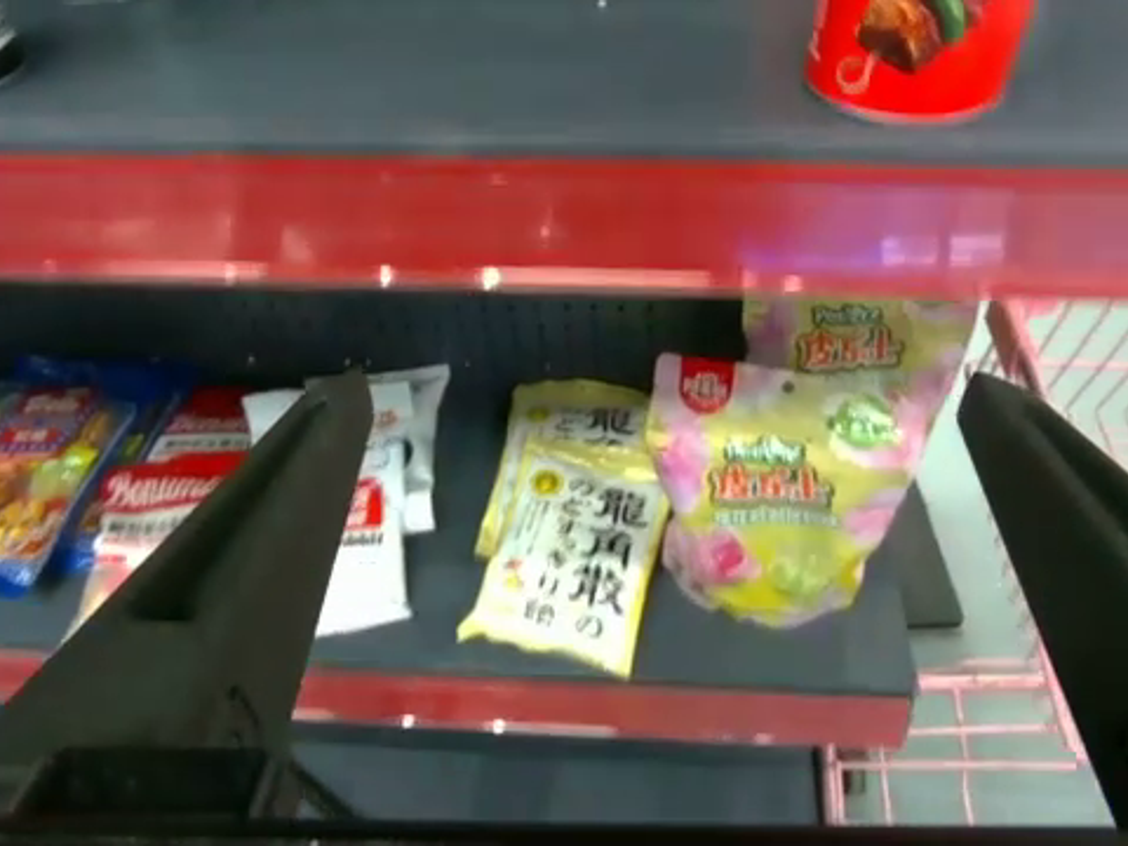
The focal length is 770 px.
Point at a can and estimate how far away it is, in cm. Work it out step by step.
Position in the image: (912, 57)
Edges: (807, 62), (1014, 62)
Apparent size = 1014 - 807 = 207 px
Physical size: about 6.3 cm
Depth = focal length * physical size / apparent size = 770 * 6.3 / 207 = 23.4 cm
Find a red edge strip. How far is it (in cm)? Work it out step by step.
Position in the image: (515, 224)
Edges: (565, 289), (567, 160)
Apparent size = sqrt((567 - 565)^2 + (289 - 160)^2) = 129 px
Physical size: about 4.1 cm
Depth = focal length * physical size / apparent size = 770 * 4.1 / 129 = 24.5 cm
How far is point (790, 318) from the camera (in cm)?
58.8
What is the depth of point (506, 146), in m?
0.25
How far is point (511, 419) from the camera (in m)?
0.70
